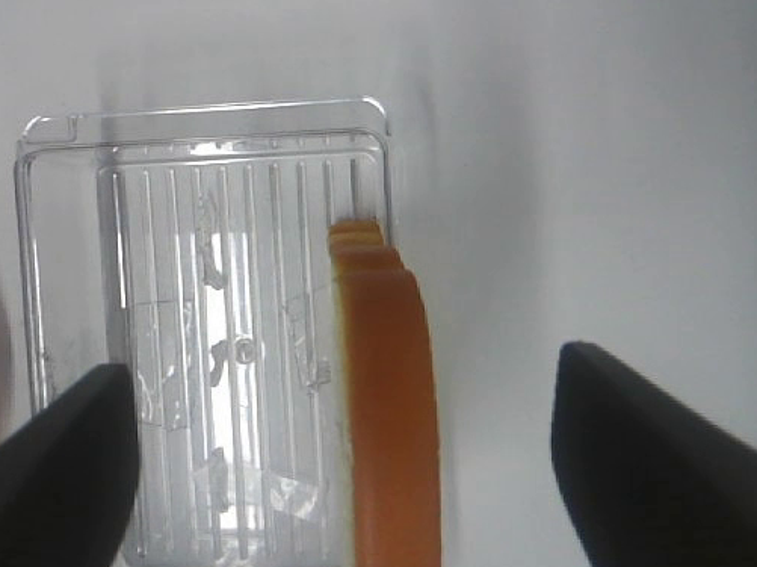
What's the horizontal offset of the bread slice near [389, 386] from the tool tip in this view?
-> 1.4 cm to the right
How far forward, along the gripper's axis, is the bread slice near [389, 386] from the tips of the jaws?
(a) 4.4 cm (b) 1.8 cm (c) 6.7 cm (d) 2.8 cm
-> (a) 4.4 cm
